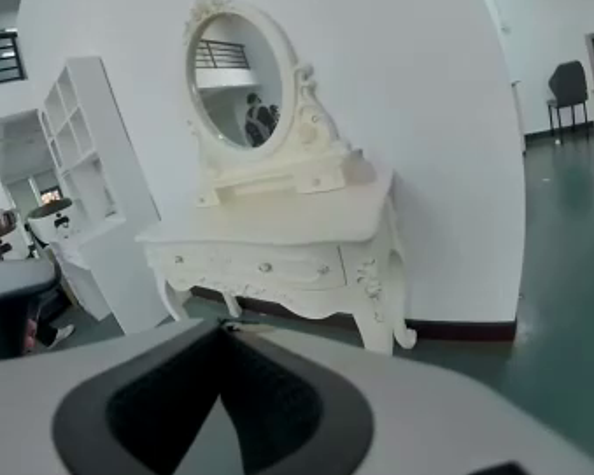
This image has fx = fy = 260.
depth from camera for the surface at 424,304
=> 1122 mm
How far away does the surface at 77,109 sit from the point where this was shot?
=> 1175 mm
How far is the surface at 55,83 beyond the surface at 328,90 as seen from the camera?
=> 289 mm
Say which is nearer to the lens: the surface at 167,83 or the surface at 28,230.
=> The surface at 167,83
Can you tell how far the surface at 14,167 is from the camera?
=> 2153 mm
